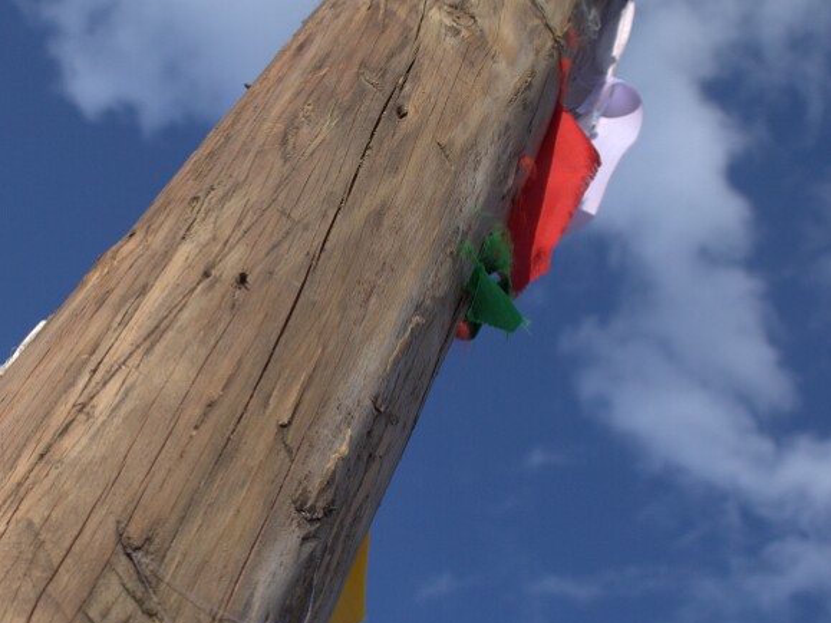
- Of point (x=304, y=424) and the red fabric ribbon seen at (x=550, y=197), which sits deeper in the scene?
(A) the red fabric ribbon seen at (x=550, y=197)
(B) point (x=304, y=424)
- (A)
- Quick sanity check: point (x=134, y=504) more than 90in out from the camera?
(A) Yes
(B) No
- (B)
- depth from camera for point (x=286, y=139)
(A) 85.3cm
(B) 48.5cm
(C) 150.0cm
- (C)
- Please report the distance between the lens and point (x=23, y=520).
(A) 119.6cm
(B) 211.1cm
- (A)
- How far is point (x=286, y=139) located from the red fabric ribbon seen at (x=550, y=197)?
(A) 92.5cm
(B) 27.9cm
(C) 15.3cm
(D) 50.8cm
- (D)
